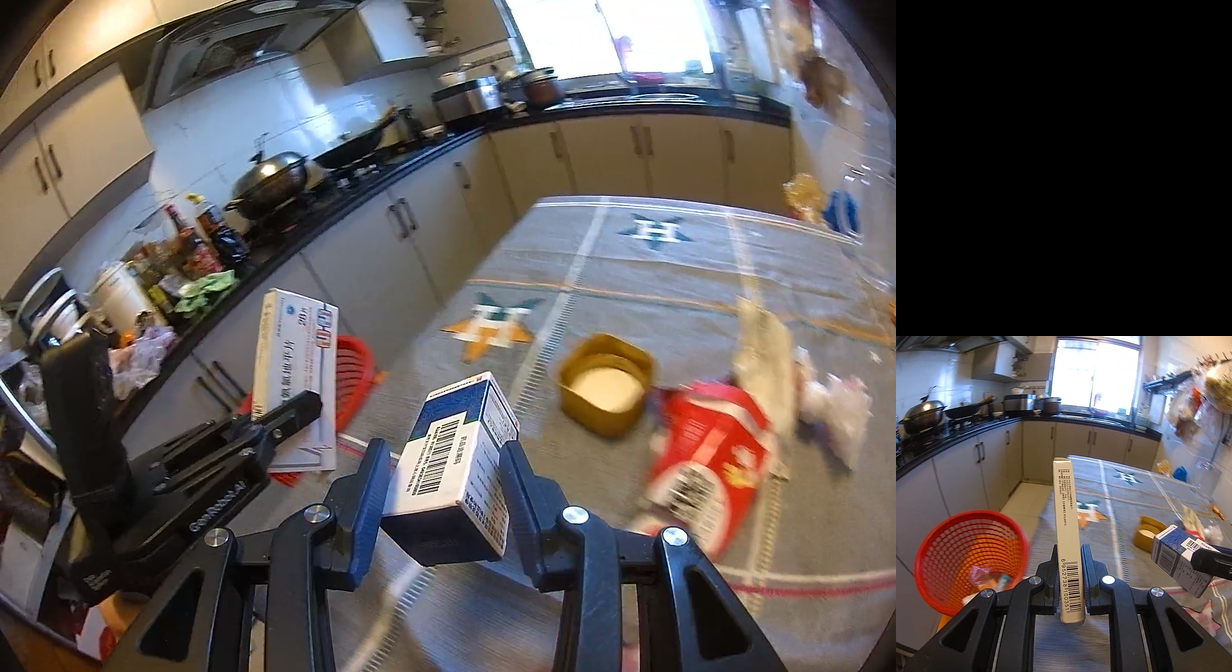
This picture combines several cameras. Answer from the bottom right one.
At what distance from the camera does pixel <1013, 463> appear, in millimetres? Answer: I'd say 1494 mm.
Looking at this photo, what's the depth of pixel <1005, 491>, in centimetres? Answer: 144.6 cm from the camera.
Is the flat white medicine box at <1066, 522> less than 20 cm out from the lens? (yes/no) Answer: Yes
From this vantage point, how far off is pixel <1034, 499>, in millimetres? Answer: 1606 mm or so.
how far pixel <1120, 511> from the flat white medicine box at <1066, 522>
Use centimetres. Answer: Close to 27.0 cm.
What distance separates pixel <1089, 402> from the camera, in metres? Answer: I'd say 1.760 m.
